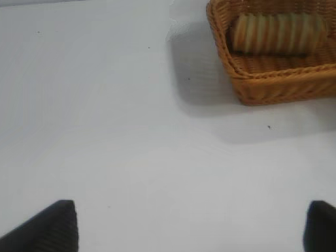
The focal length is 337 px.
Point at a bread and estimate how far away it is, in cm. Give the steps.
Position in the image: (278, 32)
Endpoints: (229, 34), (327, 34)
Apparent size = 327 - 229 = 98 px
True size ≈ 13.7 cm
Distance from the camera = focal length * true size / apparent size = 337 * 13.7 / 98 = 47.1 cm
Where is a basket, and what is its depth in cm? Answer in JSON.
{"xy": [295, 72], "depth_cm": 37.8}
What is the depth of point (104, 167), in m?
0.393
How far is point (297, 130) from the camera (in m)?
0.423
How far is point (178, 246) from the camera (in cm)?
33.5
